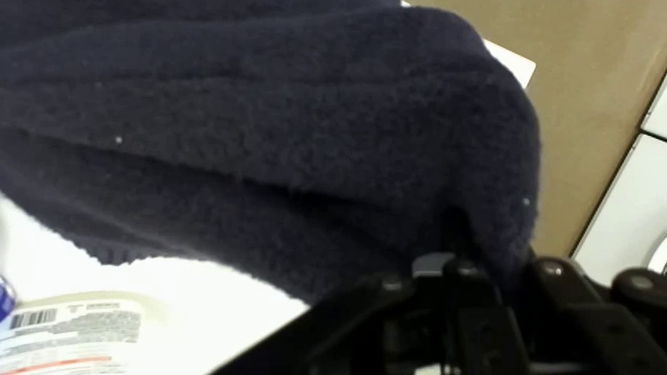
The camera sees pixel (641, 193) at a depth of 173.5 centimeters.
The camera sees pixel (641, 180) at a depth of 174.8 centimeters.
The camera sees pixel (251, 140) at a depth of 13.7 centimeters.
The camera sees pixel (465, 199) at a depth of 13.1 centimeters.
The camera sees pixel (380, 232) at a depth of 14.3 centimeters.
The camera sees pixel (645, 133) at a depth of 178.1 centimeters.
